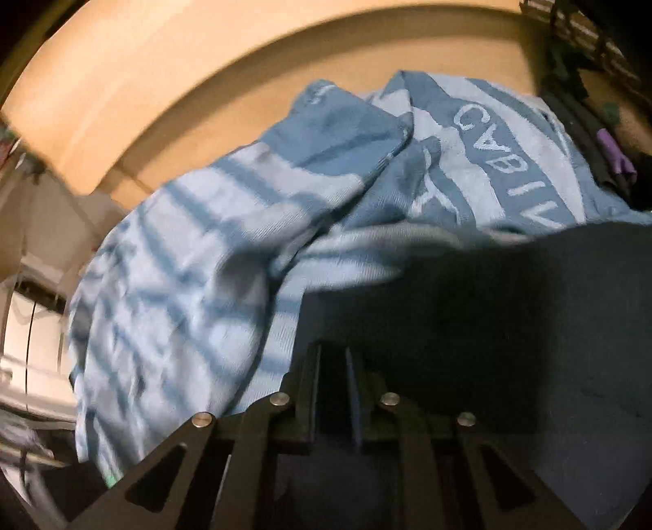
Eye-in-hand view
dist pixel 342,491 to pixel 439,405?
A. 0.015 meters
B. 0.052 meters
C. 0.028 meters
B.
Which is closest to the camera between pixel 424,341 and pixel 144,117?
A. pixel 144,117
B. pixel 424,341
B.
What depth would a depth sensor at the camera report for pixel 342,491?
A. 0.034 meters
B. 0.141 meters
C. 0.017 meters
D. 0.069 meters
D.
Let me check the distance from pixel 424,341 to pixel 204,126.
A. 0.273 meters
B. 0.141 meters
A.
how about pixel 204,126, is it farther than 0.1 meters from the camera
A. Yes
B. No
A.
